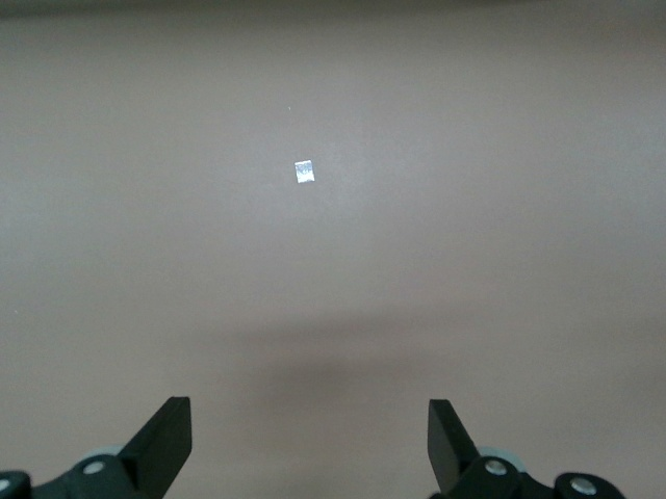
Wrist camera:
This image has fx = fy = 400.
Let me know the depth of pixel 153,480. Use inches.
Approximately 4.8in
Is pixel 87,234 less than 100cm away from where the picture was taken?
Yep
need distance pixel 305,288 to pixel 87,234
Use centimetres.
Approximately 32.5cm
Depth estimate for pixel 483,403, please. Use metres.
Approximately 0.593m
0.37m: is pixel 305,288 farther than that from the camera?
Yep
